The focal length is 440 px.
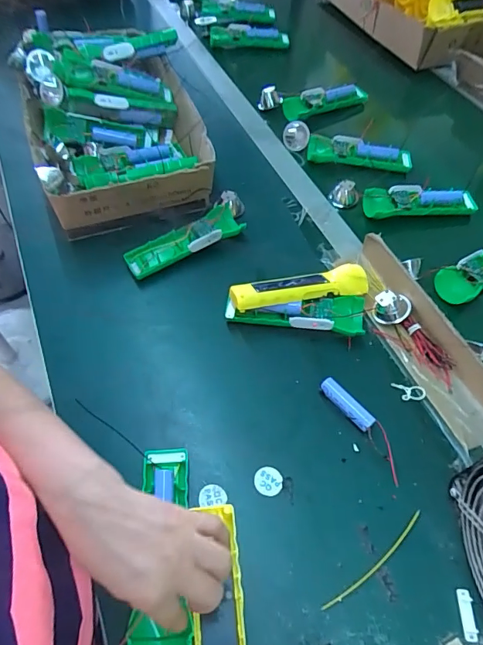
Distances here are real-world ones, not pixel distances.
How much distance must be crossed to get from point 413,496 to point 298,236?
0.376 metres

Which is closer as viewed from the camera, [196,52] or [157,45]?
[157,45]

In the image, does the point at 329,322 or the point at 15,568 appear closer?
the point at 15,568

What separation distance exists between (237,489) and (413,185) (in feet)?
1.638

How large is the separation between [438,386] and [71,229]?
0.509 metres

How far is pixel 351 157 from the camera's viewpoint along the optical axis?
0.722 metres

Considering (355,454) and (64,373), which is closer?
(355,454)

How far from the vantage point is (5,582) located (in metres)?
0.257

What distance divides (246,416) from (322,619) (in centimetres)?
19.2

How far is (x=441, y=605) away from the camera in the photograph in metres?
0.386

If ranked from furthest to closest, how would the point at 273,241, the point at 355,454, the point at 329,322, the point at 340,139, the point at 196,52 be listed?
the point at 196,52, the point at 340,139, the point at 273,241, the point at 329,322, the point at 355,454

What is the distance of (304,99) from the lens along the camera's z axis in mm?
815

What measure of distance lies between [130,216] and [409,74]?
2.425 ft

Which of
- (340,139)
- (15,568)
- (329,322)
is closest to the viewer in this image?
(15,568)

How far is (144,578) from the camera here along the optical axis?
11.34 inches

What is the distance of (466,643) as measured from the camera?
14.61 inches

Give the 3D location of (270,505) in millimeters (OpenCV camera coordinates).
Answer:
(28, 177, 430)

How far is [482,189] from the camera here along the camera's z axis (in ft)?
3.189

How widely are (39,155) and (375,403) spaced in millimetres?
569

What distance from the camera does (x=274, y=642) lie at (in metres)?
0.367

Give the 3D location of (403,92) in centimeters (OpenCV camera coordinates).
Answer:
(36.7, -51.9, 101.1)

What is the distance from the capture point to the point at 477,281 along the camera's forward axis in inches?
22.55

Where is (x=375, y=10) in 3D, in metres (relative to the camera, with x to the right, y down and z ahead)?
(0.286, -0.664, 0.952)
